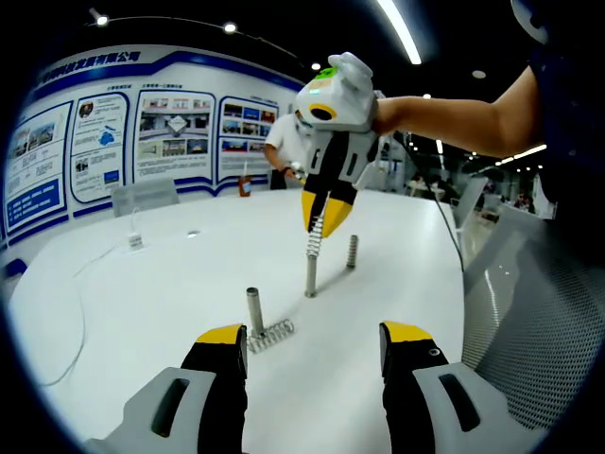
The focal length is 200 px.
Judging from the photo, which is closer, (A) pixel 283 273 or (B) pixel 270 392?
(B) pixel 270 392

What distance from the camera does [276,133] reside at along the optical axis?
54.01 inches

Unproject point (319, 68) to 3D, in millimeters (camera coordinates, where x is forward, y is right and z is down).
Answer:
(2284, 150, -2472)

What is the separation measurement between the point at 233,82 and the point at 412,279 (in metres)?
2.656

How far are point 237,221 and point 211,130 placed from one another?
1904mm

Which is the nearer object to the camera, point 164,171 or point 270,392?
point 270,392

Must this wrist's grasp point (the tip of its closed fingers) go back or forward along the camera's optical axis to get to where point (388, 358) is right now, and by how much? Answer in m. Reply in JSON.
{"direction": "back", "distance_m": 0.042}

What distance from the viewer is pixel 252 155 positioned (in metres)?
2.398

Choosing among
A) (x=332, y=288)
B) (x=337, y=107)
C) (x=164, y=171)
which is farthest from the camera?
(x=164, y=171)

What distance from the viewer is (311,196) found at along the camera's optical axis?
8.96 inches

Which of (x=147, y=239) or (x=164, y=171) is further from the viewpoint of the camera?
(x=164, y=171)

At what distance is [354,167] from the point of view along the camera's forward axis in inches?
7.84

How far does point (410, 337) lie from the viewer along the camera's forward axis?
8.3 centimetres

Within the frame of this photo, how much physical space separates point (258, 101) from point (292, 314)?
2.760 meters

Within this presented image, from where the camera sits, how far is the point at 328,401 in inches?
4.57

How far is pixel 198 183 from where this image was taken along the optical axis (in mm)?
1938

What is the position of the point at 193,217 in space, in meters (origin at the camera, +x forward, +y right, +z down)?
(0.628, -0.412, -0.054)

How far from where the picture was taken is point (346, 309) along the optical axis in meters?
0.233

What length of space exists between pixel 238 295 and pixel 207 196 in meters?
2.183

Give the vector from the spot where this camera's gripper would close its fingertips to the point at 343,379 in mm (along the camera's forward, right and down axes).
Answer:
(22, 26, 69)

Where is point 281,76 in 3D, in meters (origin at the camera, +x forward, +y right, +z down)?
(2.283, -0.411, -2.305)

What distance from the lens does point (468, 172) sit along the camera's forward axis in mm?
3356

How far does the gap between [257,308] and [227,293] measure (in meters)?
0.104

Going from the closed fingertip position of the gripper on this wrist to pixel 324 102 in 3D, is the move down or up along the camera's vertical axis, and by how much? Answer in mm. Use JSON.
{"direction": "up", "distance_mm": 177}

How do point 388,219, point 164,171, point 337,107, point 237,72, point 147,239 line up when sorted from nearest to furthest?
1. point 337,107
2. point 147,239
3. point 388,219
4. point 164,171
5. point 237,72

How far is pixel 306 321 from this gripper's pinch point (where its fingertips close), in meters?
0.105
